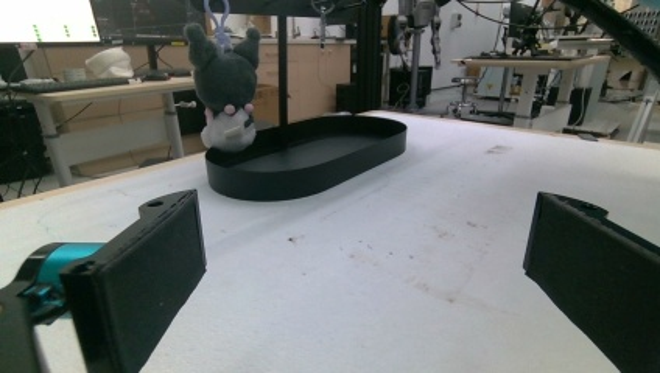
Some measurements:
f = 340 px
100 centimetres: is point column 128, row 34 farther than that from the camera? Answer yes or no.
yes
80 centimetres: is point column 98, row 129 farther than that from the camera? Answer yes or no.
yes
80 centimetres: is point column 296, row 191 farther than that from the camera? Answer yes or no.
no
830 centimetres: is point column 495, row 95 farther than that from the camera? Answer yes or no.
no
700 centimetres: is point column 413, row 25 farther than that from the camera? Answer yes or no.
no
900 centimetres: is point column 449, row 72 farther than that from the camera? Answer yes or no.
no
